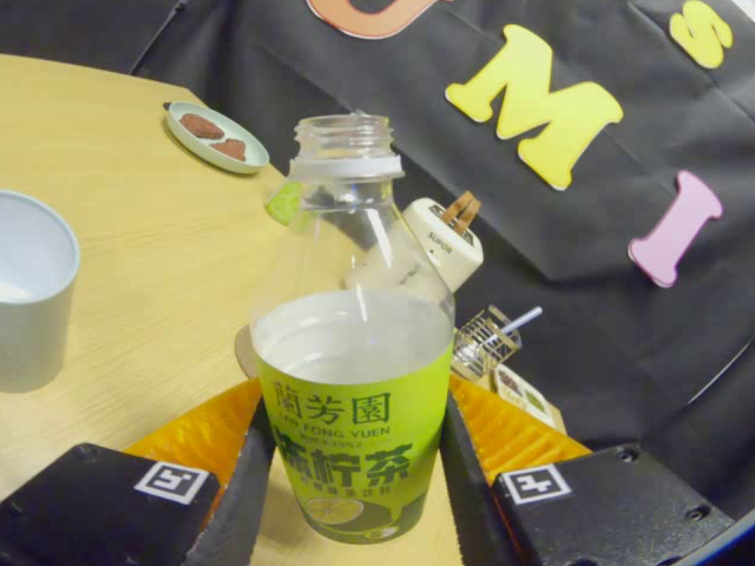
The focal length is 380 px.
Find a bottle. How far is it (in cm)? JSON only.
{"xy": [354, 314], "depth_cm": 9.7}
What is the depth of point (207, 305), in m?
0.31
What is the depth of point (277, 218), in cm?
53.1
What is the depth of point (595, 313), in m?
0.66
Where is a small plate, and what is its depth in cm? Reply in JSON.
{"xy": [181, 107], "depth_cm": 59.6}
